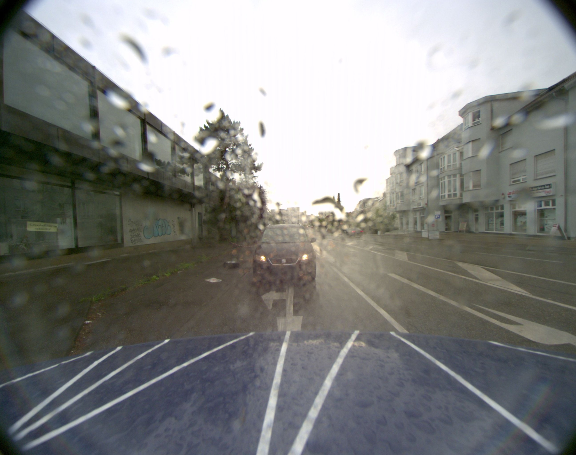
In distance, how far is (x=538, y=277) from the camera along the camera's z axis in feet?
18.8

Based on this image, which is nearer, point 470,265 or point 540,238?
point 470,265

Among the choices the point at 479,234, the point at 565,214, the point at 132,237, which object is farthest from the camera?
the point at 479,234

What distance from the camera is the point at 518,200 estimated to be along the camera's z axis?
1588 cm

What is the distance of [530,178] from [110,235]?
2818 cm

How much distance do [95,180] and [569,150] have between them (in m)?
25.2

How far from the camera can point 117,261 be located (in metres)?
9.26

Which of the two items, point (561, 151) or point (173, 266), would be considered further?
point (561, 151)

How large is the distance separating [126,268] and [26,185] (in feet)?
15.9

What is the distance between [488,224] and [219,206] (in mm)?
27658

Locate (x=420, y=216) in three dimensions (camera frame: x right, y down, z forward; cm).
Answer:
(1693, -168, 2609)

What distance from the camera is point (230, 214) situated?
21.8 metres

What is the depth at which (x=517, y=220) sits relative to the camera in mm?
16424

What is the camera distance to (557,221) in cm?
1317

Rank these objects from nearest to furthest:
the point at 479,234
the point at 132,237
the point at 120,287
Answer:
1. the point at 120,287
2. the point at 132,237
3. the point at 479,234

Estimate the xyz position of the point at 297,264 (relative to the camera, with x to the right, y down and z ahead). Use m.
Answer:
(0.23, 0.92, 5.33)

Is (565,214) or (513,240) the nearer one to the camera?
(565,214)

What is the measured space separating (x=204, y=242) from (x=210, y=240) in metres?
0.49

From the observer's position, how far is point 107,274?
269 inches

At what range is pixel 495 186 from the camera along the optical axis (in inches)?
693

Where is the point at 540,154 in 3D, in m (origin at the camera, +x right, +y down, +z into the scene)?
(17.55, -5.25, 14.13)

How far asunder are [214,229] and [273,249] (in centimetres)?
1475

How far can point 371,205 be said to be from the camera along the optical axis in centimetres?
6319
